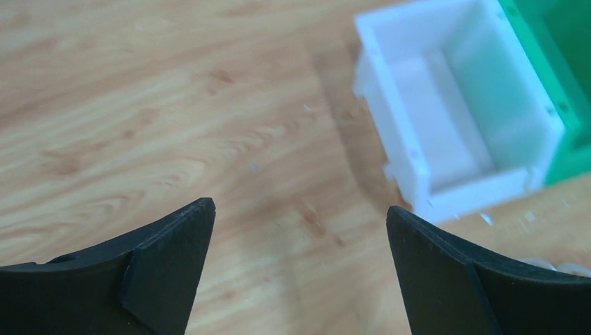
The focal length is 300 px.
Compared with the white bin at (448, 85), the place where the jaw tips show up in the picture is lower.
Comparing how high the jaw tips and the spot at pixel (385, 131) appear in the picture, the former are lower.
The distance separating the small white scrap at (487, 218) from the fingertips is 22.9 centimetres.
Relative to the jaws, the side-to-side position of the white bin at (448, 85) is 15.3 centimetres to the right.
